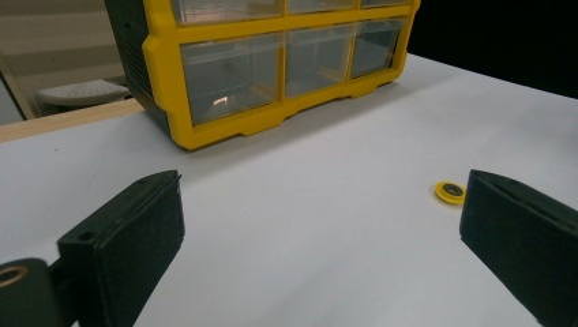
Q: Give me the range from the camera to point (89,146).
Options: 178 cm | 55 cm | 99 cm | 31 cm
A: 31 cm
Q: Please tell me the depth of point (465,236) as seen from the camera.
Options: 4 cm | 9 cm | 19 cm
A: 9 cm
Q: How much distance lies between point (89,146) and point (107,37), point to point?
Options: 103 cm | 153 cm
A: 103 cm
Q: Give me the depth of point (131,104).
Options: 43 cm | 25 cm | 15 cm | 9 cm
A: 43 cm
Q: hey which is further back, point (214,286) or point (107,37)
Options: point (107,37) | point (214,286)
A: point (107,37)
